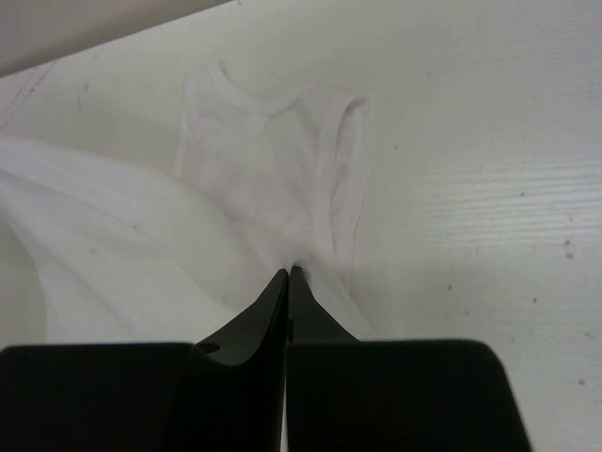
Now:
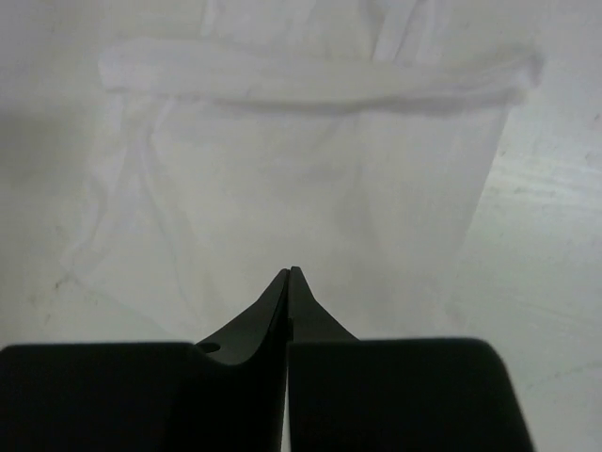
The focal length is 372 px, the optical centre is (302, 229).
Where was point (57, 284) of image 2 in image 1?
out of view
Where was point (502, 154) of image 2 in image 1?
hidden
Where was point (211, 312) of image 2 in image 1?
out of view
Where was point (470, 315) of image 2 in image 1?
out of view
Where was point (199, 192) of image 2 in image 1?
out of view
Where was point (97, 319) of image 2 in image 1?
out of view
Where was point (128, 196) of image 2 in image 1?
out of view
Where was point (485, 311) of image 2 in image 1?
out of view
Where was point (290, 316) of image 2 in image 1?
on the gripper
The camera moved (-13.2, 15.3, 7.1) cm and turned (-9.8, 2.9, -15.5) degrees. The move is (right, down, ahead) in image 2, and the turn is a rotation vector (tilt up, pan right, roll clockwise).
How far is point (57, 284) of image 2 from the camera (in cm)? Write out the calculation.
In image 1: out of view, so can't triangulate
Depth by eye: about 36.1 cm
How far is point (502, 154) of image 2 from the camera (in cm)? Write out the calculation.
In image 1: hidden, so can't triangulate
Depth by eye: about 23.1 cm
